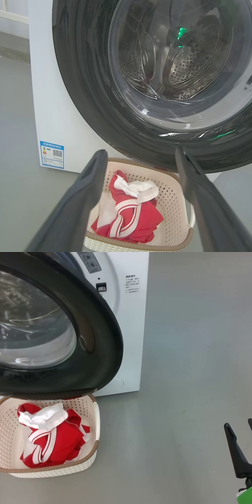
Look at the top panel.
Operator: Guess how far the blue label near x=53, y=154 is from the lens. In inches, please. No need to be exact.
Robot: I'd say 20 inches.
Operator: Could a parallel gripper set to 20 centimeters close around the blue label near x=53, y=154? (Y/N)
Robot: Y.
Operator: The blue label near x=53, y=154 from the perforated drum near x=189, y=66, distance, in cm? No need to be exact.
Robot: About 45 centimeters apart.
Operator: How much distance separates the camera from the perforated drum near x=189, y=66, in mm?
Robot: Looks like 382 millimeters.
